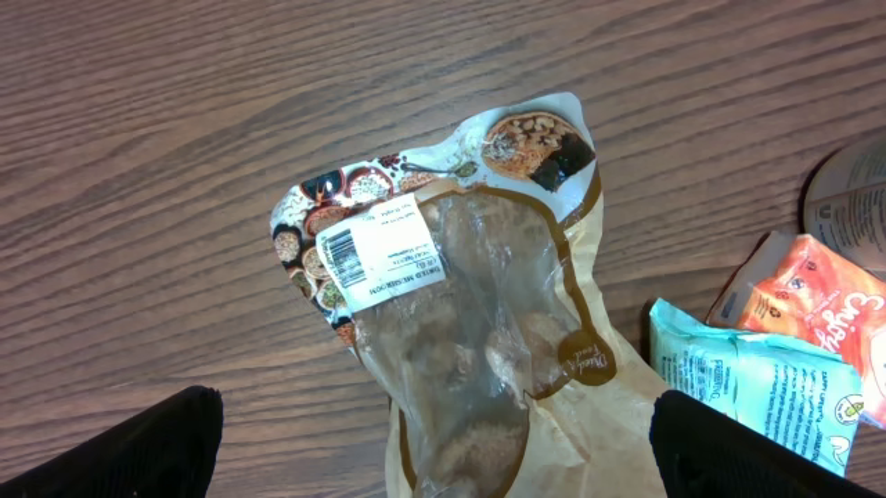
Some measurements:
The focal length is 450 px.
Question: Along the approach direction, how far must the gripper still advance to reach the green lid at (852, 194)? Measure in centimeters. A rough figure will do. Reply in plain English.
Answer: Measured along the approach axis, the fingertips are short of the green lid at (852, 194) by 10 centimeters.

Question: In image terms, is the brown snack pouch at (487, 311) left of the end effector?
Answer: No

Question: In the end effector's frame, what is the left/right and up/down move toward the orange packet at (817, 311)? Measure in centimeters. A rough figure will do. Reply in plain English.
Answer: The in-plane displacement from the gripper axis to the orange packet at (817, 311) amounts to 15 centimeters to the right and 3 centimeters down.

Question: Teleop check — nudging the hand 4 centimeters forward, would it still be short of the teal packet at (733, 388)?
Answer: Yes

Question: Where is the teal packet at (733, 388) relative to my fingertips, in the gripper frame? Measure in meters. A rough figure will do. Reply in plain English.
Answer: In the end effector's own frame, reaching the teal packet at (733, 388) takes a move of 0.11 meters to the right, 0.05 meters down and 0.06 meters forward.

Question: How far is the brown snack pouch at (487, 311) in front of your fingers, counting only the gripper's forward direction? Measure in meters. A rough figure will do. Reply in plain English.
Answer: Moving straight along its axis, the tool tip reaches the level of the brown snack pouch at (487, 311) after 0.09 meters.

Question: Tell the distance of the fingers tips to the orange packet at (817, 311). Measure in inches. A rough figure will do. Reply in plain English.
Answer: From the end effector fingertips to the orange packet at (817, 311) it is 7 inches.

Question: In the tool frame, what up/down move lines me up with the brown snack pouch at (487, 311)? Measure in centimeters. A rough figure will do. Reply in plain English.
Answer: The TCP, moving up or down in gripper coordinates to center on the brown snack pouch at (487, 311), needs to go 3 centimeters down.

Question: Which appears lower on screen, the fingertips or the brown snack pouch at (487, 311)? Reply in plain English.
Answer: In the picture, the fingertips appear lower than the brown snack pouch at (487, 311).

